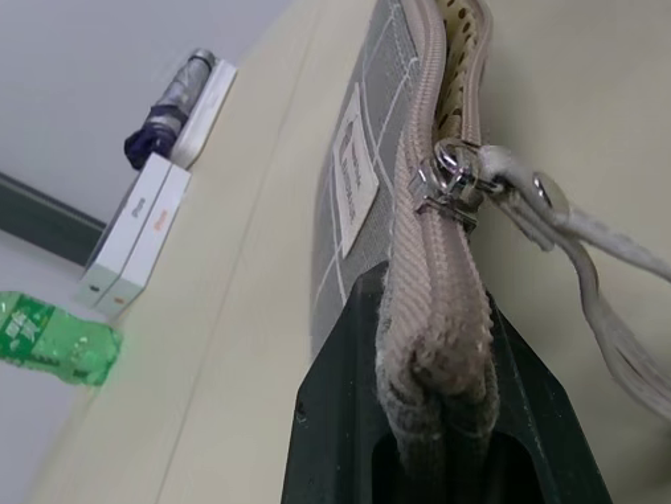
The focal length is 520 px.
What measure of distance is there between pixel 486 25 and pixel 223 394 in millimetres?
205

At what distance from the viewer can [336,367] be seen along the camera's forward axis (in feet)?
0.223

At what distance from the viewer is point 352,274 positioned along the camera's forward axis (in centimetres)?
12.6

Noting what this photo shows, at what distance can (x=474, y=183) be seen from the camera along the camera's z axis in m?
0.070

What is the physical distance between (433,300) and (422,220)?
14 mm

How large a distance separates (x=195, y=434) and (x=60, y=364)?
0.251 metres

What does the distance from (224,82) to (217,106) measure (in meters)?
0.050

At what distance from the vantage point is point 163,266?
1.625ft

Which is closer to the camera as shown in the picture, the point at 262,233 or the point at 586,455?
the point at 586,455

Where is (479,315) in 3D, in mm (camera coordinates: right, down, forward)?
(17, 7, 59)

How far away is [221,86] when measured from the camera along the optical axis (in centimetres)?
69.3

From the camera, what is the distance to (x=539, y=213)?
0.070 metres

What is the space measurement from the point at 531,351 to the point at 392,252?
24mm

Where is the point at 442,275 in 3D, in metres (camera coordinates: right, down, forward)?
(0.013, 0.003, 0.062)

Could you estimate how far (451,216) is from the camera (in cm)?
7.0

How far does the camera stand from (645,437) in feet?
0.280

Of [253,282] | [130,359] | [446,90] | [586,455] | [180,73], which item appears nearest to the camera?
[586,455]

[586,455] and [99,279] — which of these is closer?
[586,455]

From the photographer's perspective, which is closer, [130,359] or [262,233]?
[262,233]

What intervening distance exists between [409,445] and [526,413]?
15 millimetres

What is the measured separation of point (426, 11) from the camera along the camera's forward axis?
0.381 feet

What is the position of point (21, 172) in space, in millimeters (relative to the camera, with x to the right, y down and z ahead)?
(-498, -127, 844)

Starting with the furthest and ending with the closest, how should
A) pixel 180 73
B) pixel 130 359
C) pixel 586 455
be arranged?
pixel 180 73 > pixel 130 359 > pixel 586 455
